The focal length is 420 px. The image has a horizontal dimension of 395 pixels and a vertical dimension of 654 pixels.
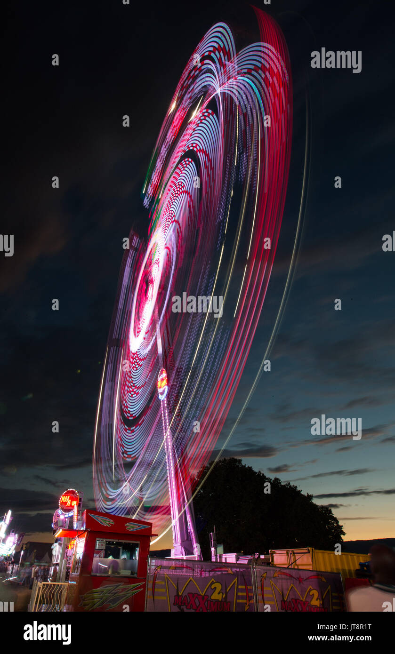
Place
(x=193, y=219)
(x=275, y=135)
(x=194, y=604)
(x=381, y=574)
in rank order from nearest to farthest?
(x=381, y=574) → (x=194, y=604) → (x=275, y=135) → (x=193, y=219)

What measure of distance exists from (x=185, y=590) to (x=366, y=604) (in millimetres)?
10600

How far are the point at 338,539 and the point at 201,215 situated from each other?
51888 mm

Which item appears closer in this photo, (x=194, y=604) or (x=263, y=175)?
(x=194, y=604)

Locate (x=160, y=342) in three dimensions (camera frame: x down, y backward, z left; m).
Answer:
(1.17, -31.16, 2.72)

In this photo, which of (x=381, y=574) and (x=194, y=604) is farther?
(x=194, y=604)

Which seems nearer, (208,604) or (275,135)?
(208,604)

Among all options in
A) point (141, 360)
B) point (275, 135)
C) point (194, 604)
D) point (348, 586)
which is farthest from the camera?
point (141, 360)

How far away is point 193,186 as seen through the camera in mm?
25297

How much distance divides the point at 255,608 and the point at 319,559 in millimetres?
5282

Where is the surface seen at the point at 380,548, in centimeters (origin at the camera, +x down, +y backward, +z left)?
(197, -373, -162)

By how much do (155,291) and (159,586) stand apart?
65.9ft

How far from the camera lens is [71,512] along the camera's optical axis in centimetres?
3153

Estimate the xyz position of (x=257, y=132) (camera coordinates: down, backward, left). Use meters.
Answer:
(-8.86, -19.17, -2.72)

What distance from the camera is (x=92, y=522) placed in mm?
14172

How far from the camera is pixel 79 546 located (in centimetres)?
1441

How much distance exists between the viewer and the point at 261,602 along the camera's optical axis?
43.0ft

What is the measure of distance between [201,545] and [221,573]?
44.0 metres

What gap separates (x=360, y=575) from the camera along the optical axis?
17.5 meters

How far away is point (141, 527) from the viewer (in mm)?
15203

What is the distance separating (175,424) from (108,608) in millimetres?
19360

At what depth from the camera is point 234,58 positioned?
21.6 metres

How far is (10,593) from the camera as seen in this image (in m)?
27.8
